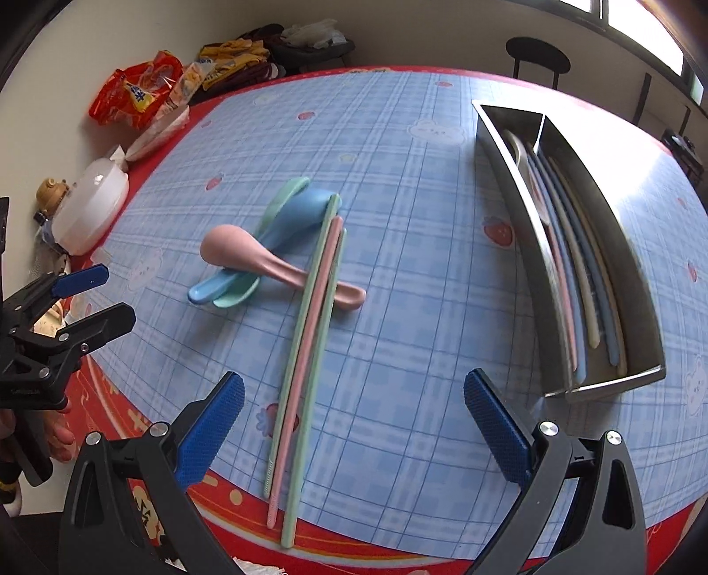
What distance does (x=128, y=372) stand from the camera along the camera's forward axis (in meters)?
0.198

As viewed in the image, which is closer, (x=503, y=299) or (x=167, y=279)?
(x=503, y=299)

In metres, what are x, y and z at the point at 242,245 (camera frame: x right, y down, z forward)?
(-0.081, -0.036, 0.188)

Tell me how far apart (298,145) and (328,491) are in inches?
13.53

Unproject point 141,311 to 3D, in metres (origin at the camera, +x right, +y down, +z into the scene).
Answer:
(-0.227, 0.018, 0.228)

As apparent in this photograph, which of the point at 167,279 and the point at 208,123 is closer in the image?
the point at 167,279

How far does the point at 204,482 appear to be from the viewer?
144 millimetres

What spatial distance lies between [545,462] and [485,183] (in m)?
0.231

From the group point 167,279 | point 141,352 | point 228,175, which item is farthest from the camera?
point 228,175

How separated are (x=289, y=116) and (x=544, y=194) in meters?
0.355

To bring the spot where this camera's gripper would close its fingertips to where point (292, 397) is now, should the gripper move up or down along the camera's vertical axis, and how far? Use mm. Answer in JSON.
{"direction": "down", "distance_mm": 26}

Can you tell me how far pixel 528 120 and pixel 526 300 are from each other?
219mm

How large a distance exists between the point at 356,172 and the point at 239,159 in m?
0.179

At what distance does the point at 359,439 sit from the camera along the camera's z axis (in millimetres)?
146

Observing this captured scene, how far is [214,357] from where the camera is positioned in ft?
0.615

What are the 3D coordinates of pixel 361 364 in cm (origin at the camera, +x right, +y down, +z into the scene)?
(0.6, 4.4, 16.6)

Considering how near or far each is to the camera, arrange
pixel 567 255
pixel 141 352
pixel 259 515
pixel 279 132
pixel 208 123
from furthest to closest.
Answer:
pixel 208 123 → pixel 279 132 → pixel 141 352 → pixel 567 255 → pixel 259 515

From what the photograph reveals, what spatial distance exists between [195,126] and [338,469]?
2.140ft

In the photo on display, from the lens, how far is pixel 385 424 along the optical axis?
147 millimetres

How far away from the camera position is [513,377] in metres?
0.142

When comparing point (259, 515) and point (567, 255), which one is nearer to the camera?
point (259, 515)

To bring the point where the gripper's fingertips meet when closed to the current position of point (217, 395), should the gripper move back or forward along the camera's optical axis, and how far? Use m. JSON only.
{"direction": "back", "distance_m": 0.041}

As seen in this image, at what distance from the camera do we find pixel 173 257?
0.819ft

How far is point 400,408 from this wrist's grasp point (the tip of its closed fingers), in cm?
4.6

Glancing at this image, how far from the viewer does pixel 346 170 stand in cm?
25.0

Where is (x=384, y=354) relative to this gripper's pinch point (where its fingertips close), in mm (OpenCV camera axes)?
(19, 1, 37)

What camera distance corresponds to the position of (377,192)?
8.98 inches
